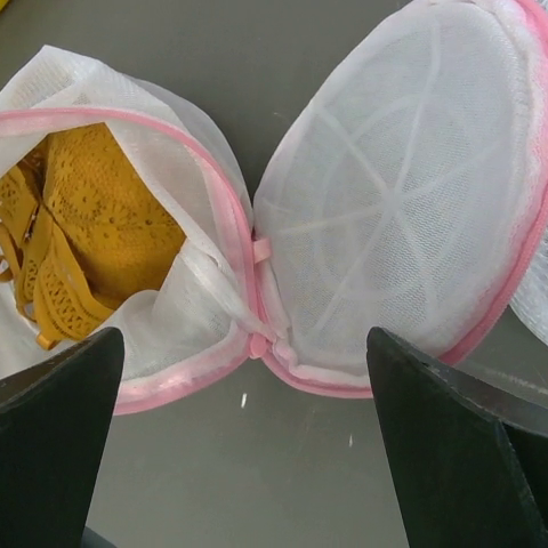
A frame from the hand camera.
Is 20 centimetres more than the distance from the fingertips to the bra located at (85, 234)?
Yep.

